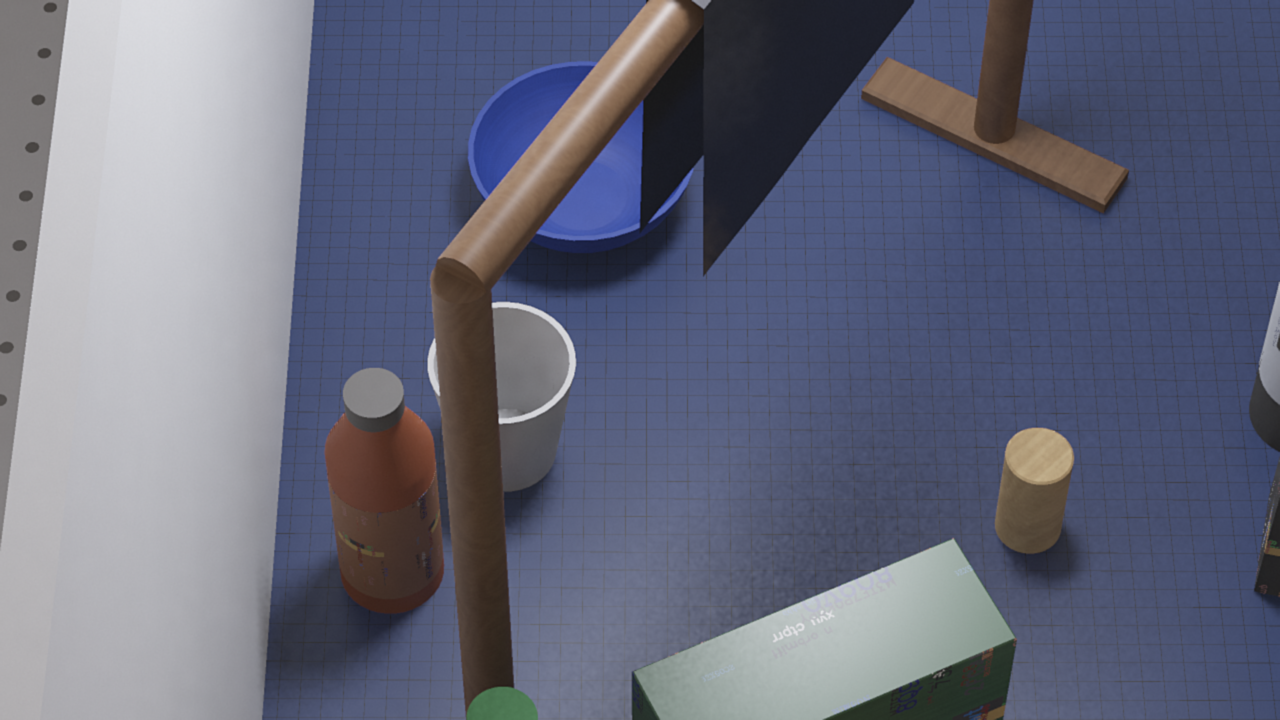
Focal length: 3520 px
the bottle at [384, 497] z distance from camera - 1.77 m
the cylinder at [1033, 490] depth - 1.83 m
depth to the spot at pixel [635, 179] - 2.02 m
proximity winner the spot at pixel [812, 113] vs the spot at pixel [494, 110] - the spot at pixel [812, 113]
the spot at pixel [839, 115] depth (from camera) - 2.06 m
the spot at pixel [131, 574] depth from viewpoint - 1.36 m
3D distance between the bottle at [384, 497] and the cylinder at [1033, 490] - 0.34 m
